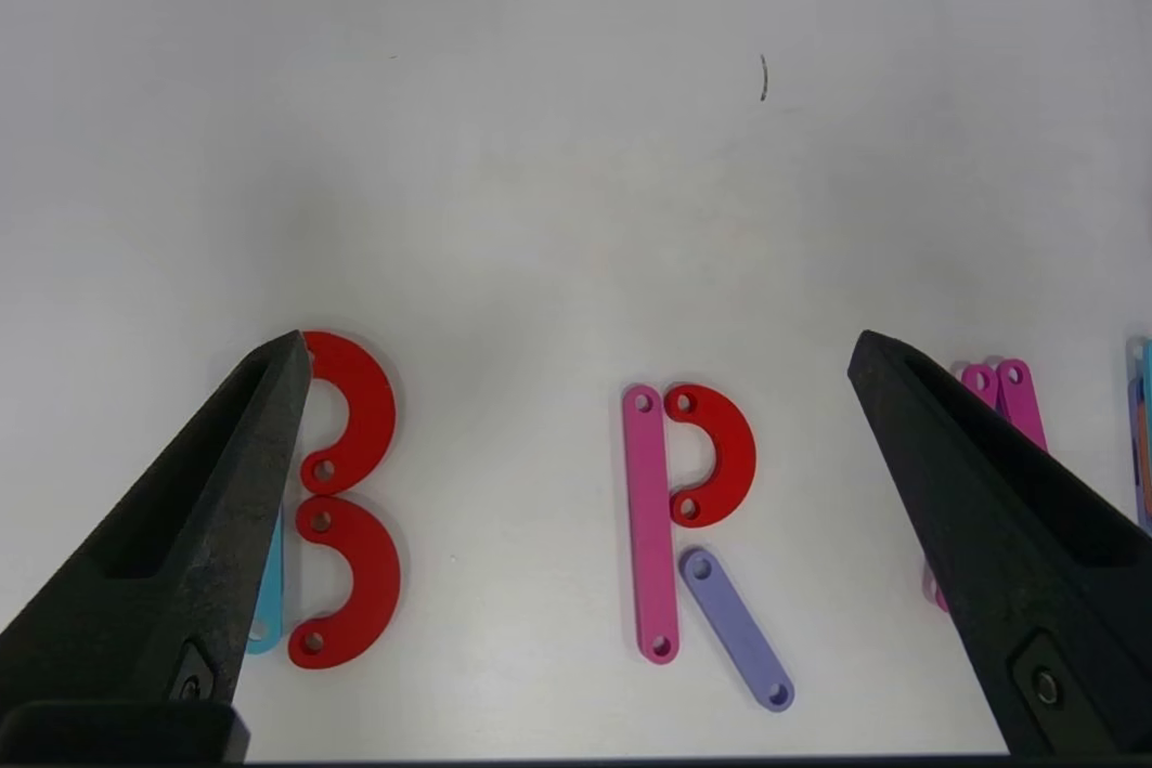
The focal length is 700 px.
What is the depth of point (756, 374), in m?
0.357
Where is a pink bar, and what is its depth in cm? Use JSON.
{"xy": [642, 407], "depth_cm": 34.0}
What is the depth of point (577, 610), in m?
0.325
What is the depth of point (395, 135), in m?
0.337
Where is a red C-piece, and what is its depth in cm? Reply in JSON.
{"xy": [704, 502], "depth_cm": 33.8}
